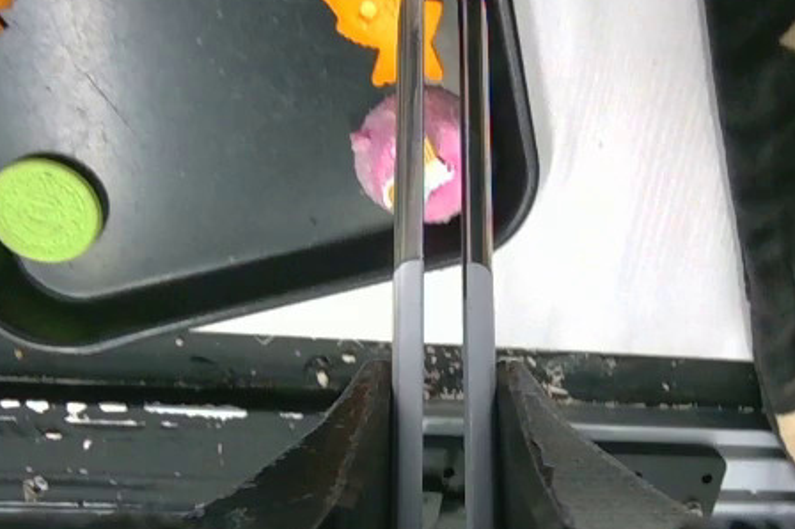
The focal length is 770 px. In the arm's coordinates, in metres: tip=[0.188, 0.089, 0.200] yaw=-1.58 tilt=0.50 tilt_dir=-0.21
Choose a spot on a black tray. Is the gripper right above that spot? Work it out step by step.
Black tray: at (173, 73)
Spot straight below the gripper: (400, 151)
Gap right in the picture ~ -0.090 m
Gap up in the picture ~ 0.034 m
Picture right, in the arm's axes = (cos(yaw), sin(yaw)) = (cos(-1.58), sin(-1.58)) = (-0.009, -1.000)
Picture up, in the arm's axes = (-sin(yaw), cos(yaw)) = (1.000, -0.009)
Move = gap right * picture right + gap up * picture up = -0.090 * (-0.009, -1.000) + 0.034 * (1.000, -0.009) = (0.035, 0.090) m
New position = tip + move = (0.188, 0.089) + (0.035, 0.090) = (0.223, 0.179) m
Length of the move = sqrt(0.035**2 + 0.090**2) = 0.097 m
Lined up (within 0.02 m)? 0.097 >= 0.02, so no
